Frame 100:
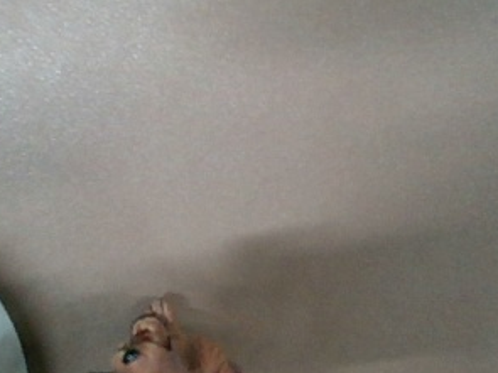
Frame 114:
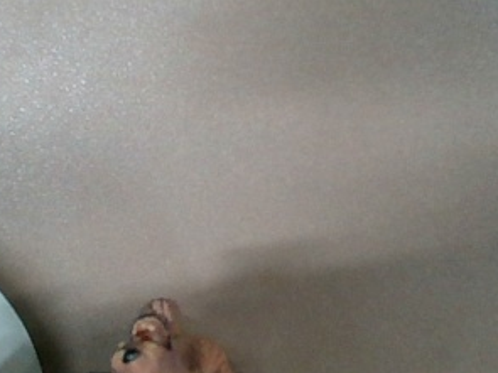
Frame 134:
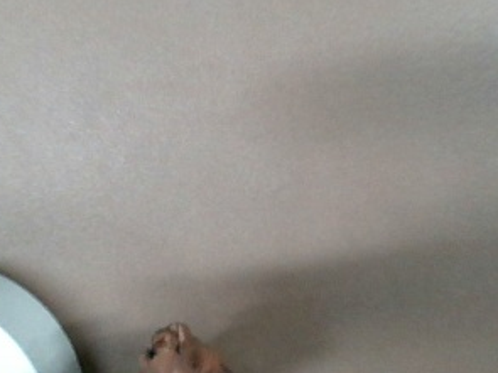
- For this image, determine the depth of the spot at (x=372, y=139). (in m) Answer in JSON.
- {"result_m": 0.245}
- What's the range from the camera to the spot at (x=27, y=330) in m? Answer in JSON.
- {"result_m": 0.234}
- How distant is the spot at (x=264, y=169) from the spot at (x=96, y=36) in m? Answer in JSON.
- {"result_m": 0.080}
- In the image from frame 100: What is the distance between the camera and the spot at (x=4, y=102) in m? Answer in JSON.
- {"result_m": 0.186}
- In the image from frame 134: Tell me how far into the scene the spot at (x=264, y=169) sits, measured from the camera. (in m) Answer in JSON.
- {"result_m": 0.247}
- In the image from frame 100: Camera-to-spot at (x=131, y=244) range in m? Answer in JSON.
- {"result_m": 0.194}
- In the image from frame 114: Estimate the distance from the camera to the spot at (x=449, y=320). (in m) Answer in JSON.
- {"result_m": 0.191}
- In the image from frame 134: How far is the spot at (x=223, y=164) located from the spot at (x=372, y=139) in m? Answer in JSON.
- {"result_m": 0.056}
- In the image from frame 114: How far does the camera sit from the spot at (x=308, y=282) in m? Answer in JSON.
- {"result_m": 0.191}
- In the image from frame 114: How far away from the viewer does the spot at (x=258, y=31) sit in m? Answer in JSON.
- {"result_m": 0.177}
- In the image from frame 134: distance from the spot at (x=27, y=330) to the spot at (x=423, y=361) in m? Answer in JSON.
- {"result_m": 0.149}
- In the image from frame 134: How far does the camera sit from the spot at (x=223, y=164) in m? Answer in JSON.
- {"result_m": 0.248}
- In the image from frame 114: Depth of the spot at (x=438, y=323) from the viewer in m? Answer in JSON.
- {"result_m": 0.191}
